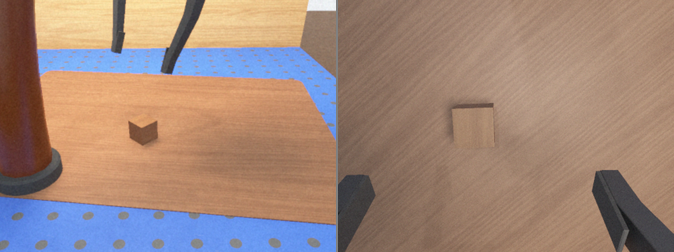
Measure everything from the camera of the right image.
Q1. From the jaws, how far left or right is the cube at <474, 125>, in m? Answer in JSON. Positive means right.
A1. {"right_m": -0.013}

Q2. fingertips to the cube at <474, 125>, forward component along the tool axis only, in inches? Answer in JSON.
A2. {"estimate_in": 3.4}

